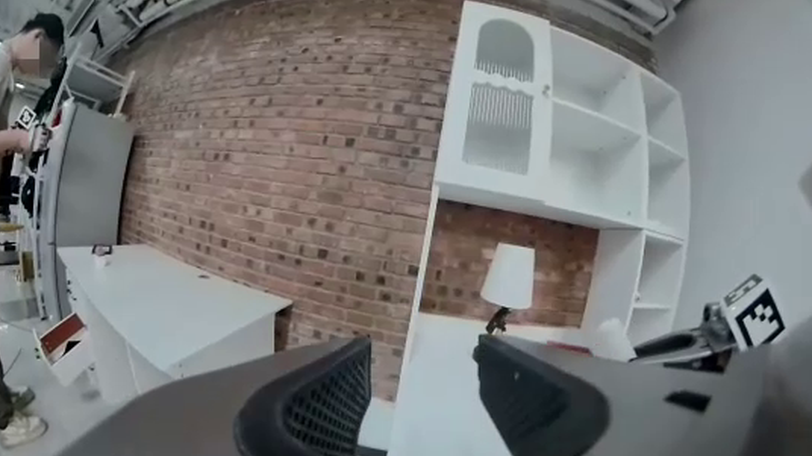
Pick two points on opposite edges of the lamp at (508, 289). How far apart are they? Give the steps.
True size: about 14.7 cm
Endpoints: (482, 287), (532, 291)
Apparent size = sqrt((532 - 482)^2 + (291 - 287)^2) = 50 px
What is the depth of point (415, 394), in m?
0.465
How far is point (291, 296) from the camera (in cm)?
89.2
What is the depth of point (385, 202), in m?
0.899
